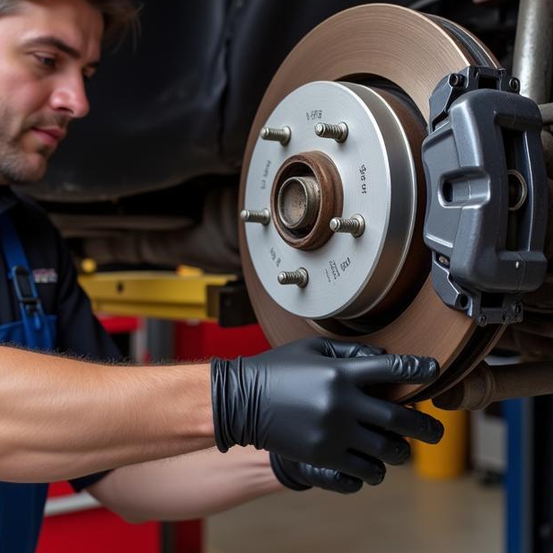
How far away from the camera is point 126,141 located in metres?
1.13

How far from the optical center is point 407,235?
55 cm

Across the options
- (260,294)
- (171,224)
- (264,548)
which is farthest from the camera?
(264,548)

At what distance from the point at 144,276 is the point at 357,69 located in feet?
3.41

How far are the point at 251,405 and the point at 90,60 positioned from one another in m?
0.47

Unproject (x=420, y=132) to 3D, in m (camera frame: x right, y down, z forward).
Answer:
(0.09, -0.09, 0.57)

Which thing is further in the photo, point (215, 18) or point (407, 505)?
point (407, 505)

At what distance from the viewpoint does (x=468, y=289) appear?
19.7 inches

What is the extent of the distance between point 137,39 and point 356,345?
652 mm

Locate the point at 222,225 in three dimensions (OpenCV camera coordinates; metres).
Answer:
(-0.08, -0.08, 1.33)

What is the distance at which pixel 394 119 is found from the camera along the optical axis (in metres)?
0.56

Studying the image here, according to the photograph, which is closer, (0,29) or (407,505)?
(0,29)

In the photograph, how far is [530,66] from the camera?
623 mm

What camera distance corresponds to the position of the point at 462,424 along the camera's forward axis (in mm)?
4265

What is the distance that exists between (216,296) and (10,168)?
463 millimetres

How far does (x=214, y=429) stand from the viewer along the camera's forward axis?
61cm

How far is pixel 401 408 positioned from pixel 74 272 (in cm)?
58

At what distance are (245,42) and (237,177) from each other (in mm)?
307

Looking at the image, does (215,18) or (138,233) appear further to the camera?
(138,233)

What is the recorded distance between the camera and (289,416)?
1.94ft

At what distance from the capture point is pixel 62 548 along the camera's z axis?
236cm

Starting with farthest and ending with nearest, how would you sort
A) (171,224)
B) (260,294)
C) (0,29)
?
(171,224) → (0,29) → (260,294)

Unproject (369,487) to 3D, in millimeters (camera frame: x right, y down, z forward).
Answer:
(430, 977, 4214)
